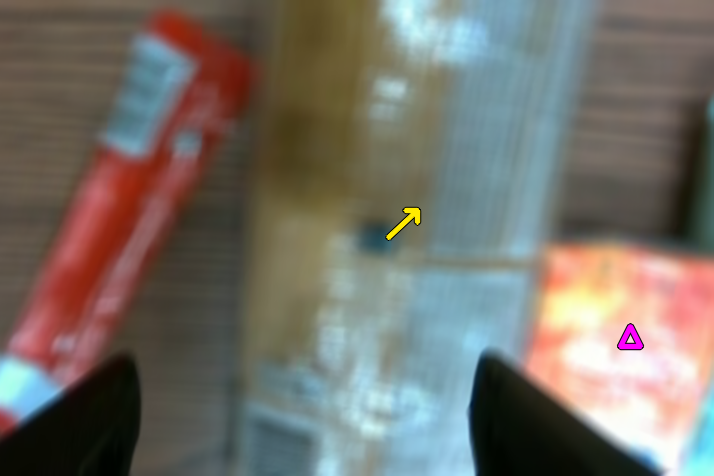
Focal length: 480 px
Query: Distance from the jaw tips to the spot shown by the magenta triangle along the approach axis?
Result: 33 mm
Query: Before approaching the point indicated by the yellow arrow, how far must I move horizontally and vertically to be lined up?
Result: 29 mm to the right / 21 mm up
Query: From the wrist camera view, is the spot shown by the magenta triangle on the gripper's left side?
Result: nope
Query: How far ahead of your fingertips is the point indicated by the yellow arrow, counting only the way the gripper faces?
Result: 33 mm
